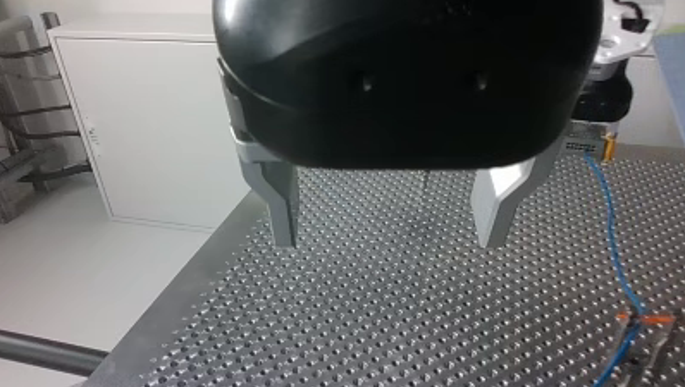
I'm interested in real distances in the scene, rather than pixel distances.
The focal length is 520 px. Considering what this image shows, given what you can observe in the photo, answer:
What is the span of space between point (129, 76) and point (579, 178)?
137.5cm

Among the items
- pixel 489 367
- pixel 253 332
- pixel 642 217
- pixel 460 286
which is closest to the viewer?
pixel 489 367

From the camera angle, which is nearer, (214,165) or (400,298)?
(400,298)

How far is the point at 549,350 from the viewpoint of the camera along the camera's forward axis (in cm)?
50.6

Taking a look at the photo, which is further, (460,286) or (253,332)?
(460,286)

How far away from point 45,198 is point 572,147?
7.319 feet

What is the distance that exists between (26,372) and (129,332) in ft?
3.74

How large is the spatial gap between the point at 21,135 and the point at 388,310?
6.944 ft

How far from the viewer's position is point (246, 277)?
0.62m

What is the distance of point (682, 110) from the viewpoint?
38.88 inches

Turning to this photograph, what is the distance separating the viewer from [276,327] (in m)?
0.55

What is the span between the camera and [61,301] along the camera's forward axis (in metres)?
1.65

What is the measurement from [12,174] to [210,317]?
1.93m

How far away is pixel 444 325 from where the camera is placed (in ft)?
1.78

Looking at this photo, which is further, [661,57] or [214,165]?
[214,165]

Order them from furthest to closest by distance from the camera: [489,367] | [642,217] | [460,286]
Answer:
[642,217] → [460,286] → [489,367]

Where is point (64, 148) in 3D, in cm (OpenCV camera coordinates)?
(-117.8, -18.9, 224.8)

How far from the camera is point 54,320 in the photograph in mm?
1575

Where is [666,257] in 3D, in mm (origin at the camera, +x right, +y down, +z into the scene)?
(389, 76, 622)

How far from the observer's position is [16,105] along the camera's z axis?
2.14 metres

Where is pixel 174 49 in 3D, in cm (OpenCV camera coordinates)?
(-49.0, -42.2, 155.5)

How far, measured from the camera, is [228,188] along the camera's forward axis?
1.77 meters

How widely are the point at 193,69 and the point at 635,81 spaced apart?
1188 millimetres
